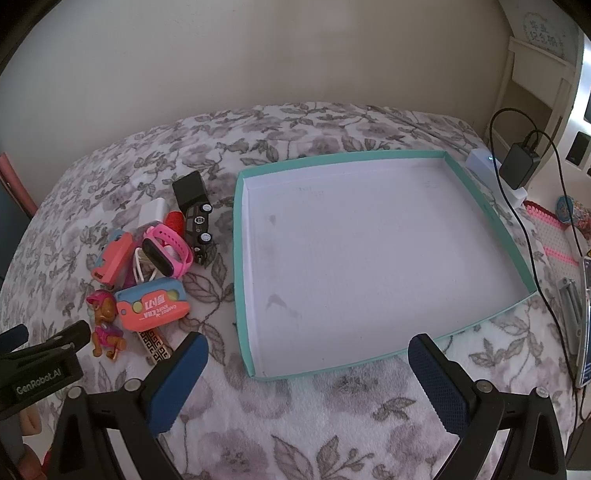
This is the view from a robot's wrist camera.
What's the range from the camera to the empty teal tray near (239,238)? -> Roughly 22.1 cm.
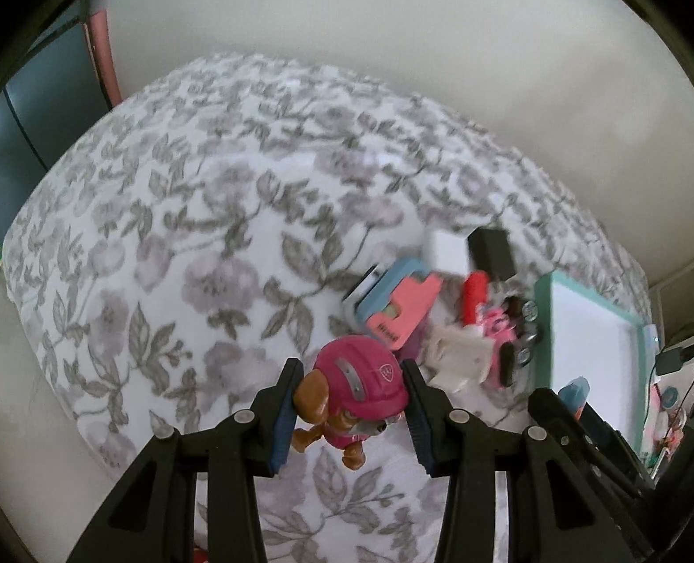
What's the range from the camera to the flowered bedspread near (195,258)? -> Roughly 22.0 cm.
